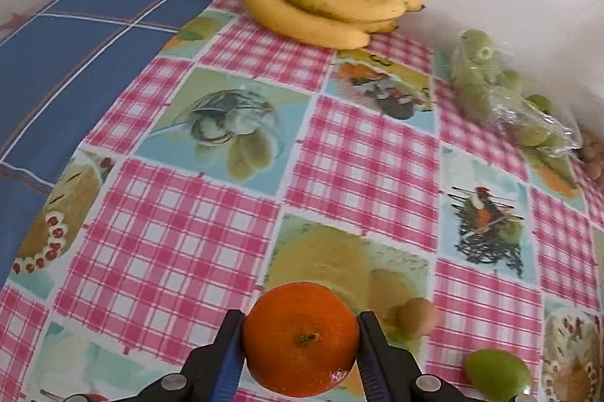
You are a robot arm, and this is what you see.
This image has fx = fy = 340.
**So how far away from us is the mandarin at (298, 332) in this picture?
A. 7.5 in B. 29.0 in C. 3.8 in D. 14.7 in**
C

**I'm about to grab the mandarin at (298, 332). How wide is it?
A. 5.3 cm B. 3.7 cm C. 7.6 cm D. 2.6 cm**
B

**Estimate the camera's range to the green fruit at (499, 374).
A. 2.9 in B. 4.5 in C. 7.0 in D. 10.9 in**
C

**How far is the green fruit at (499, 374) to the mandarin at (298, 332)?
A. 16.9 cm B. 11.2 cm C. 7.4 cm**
A

